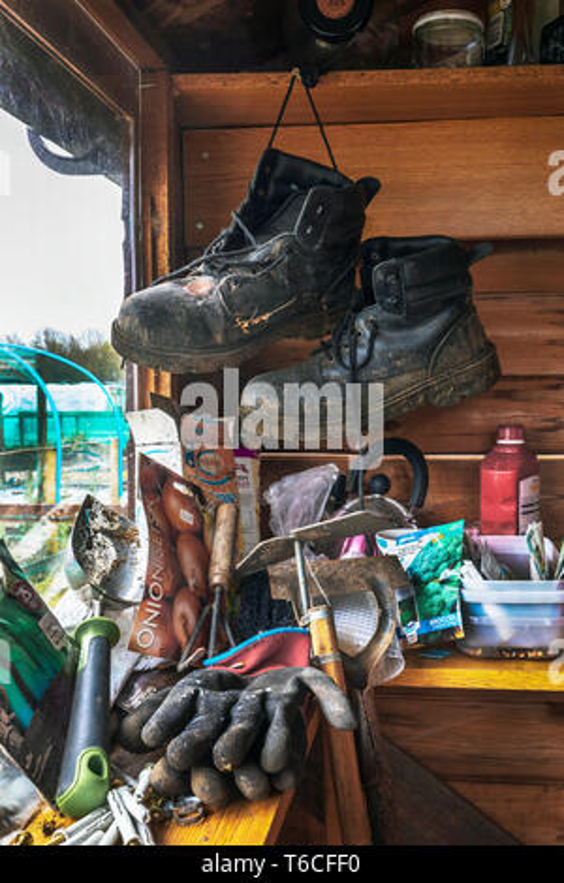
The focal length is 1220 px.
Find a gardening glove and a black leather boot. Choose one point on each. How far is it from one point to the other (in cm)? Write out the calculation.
Gardening glove: at (237, 720), depth ≈ 107.2 cm
Black leather boot: at (256, 273), depth ≈ 138.2 cm
Difference across the image ≈ 43.6 cm
Depth difference = 138.2 - 107.2 = 31.0 cm
Straight-line distance = √(difference across the image² + depth difference²) = √(43.6² + 31.0²) = 53.5 cm
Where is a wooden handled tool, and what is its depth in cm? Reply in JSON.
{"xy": [335, 735], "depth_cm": 120.9}
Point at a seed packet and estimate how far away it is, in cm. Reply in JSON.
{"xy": [172, 564], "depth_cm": 130.5}
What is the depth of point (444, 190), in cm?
166.6
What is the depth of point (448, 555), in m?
1.373
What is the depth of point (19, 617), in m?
1.135
